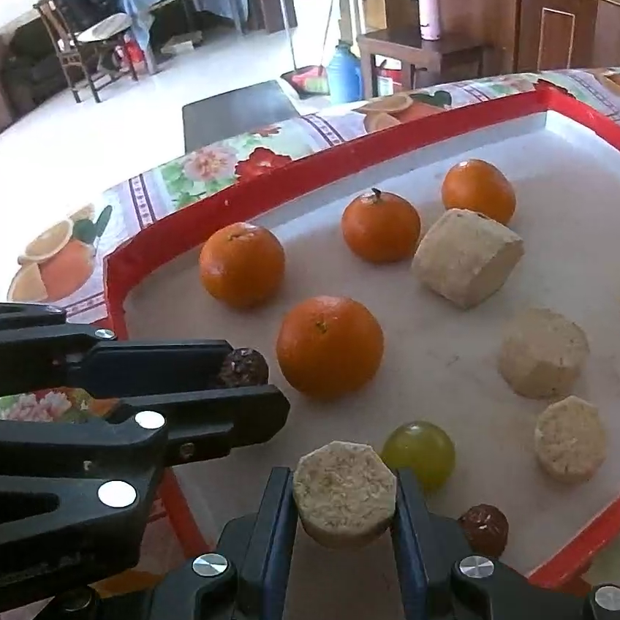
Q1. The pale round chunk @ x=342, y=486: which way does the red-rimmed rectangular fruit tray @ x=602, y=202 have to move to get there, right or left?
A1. left

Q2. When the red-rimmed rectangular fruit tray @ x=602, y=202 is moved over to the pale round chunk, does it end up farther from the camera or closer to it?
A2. closer

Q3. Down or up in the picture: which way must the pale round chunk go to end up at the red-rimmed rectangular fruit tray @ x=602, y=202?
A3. up

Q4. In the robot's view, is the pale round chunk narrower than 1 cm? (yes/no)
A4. No.

